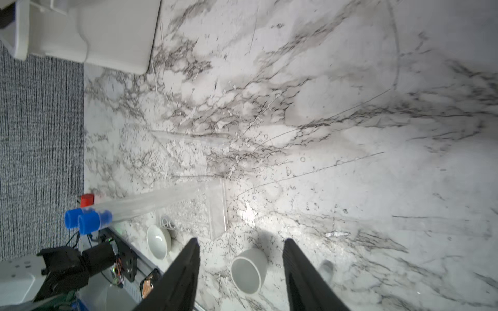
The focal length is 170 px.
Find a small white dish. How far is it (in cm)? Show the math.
Position in the image: (158, 234)
Endpoints: (158, 227), (158, 259)
Apparent span = 259 - 227 = 32 px
Actual span ~ 6.2 cm
Distance from the camera = focal length * actual span / apparent span = 170 * 6.2 / 32 = 32.9 cm
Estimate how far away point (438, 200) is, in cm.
14.7
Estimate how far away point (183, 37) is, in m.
0.30
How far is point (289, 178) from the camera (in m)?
0.21
